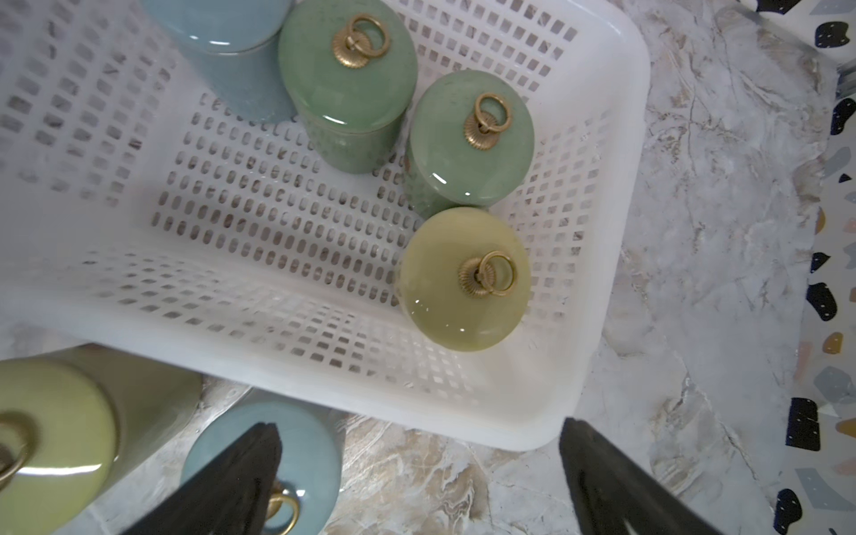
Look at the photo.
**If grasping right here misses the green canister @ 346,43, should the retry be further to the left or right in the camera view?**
left

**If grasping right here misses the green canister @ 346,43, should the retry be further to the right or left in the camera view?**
left

